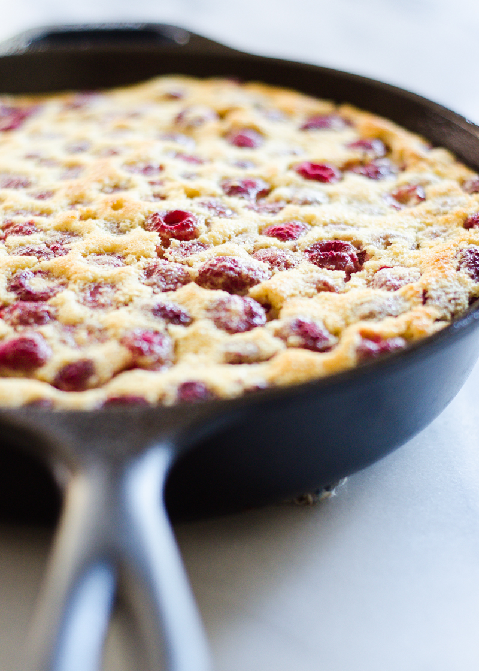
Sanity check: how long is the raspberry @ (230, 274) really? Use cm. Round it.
2 cm
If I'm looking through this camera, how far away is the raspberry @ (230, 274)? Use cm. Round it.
30 cm
